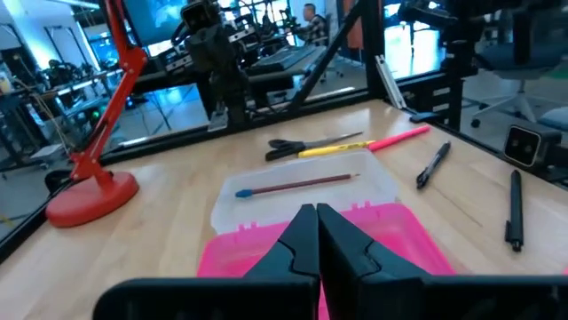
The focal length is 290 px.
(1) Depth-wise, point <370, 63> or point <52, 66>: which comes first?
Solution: Point <370, 63> is closer to the camera.
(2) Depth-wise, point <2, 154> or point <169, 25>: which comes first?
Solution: Point <169, 25> is closer to the camera.
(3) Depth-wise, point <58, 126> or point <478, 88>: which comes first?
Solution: Point <478, 88> is closer to the camera.
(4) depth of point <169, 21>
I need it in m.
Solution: Close to 1.21 meters.
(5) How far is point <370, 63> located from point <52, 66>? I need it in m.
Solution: Best guess: 4.36 meters.
